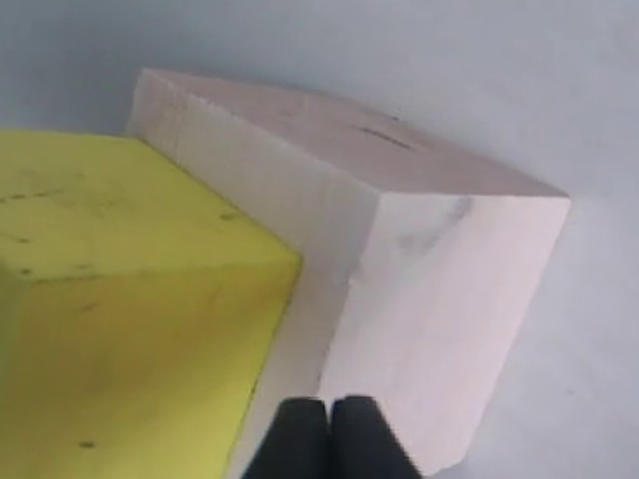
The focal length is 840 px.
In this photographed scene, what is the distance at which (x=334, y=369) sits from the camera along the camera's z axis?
169 mm

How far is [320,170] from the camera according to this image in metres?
0.164

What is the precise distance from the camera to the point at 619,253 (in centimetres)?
20.8

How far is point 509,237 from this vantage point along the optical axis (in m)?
0.198

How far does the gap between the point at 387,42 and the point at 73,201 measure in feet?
0.423

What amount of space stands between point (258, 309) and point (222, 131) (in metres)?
0.043

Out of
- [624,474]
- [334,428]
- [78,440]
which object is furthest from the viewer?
[624,474]

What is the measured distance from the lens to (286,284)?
166mm

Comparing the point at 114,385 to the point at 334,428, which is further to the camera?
the point at 114,385

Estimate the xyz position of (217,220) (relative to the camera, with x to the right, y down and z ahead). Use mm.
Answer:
(-20, -4, 168)

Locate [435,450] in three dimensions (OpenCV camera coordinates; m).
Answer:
(0.030, 0.055, 0.223)

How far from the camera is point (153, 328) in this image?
0.144 meters

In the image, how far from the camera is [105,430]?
0.482 feet

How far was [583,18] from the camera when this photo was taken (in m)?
0.213

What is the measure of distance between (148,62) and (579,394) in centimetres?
20.2

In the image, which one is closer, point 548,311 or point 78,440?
point 78,440

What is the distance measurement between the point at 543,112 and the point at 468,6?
1.52 inches

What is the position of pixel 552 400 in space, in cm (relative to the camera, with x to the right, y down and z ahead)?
(6.0, 4.2, 22.1)

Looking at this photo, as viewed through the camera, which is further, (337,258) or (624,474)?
(624,474)

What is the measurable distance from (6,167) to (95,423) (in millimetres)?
51

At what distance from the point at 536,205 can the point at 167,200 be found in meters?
0.088

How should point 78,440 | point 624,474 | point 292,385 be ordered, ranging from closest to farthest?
point 78,440
point 292,385
point 624,474

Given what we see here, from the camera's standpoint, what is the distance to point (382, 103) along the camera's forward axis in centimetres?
25.4
